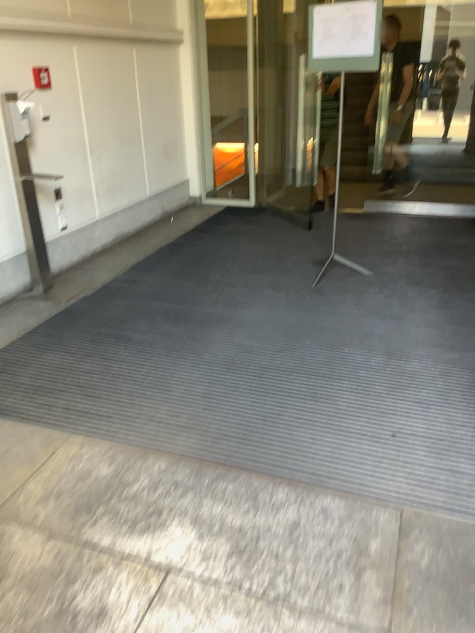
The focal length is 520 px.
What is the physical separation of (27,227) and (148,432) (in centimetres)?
206

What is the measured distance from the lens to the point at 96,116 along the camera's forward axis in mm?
4402

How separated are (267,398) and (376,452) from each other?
0.59 meters

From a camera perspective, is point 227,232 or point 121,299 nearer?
point 121,299

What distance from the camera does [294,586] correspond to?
159cm

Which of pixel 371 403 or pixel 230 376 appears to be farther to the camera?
pixel 230 376

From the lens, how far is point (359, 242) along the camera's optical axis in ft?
15.1

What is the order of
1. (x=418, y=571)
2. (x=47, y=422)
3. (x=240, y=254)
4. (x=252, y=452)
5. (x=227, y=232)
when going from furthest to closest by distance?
(x=227, y=232) → (x=240, y=254) → (x=47, y=422) → (x=252, y=452) → (x=418, y=571)

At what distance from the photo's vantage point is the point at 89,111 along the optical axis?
4297 mm

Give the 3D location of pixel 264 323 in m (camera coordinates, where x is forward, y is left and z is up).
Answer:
(3.23, -0.17, -0.09)

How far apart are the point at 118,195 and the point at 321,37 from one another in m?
2.28

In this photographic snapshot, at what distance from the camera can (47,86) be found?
379 centimetres

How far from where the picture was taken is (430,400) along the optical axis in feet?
8.01

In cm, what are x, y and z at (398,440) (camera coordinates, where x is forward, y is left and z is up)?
(220, -68, -55)

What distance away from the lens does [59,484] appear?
2008 millimetres

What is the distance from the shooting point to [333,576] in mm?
1613

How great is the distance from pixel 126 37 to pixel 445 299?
137 inches

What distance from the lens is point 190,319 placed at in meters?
3.33

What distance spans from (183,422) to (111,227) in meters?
2.87

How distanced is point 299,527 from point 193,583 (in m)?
0.40

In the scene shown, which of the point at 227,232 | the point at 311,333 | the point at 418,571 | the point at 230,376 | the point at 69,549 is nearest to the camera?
the point at 418,571

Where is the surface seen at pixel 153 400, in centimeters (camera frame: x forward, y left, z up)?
(251, 40, -44)

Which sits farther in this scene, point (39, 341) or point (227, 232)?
point (227, 232)
